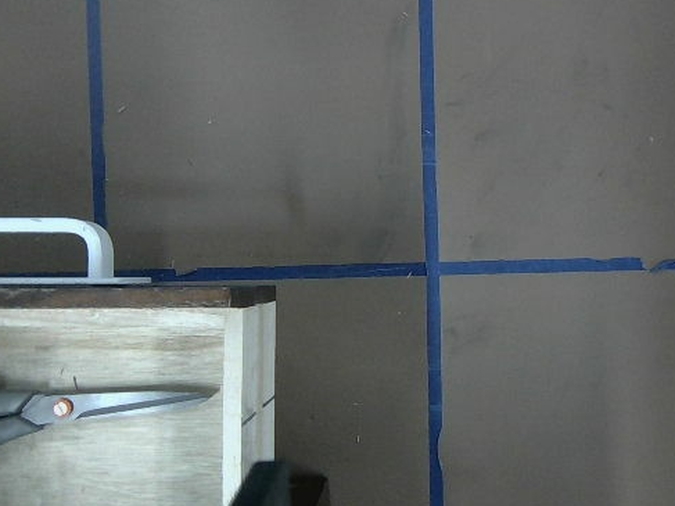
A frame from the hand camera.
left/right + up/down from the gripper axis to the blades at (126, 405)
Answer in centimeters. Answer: In the gripper's frame, pointing the fingers straight at the blades at (126, 405) calls for a shift of 18.0 centimetres to the left and 5.7 centimetres down.
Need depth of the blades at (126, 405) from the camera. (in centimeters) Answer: The camera sees the blades at (126, 405) at a depth of 35.2 centimetres.
